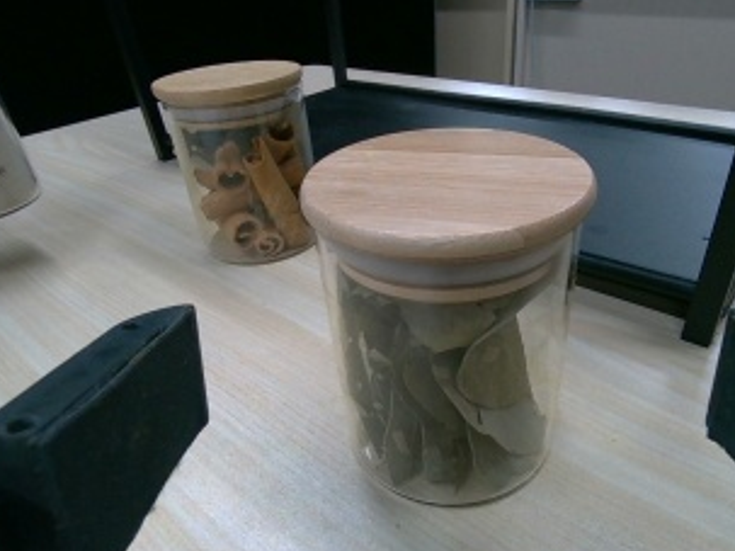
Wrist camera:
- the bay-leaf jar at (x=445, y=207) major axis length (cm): 10.2
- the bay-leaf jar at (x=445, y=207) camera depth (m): 0.110
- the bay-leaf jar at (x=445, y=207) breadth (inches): 2.3
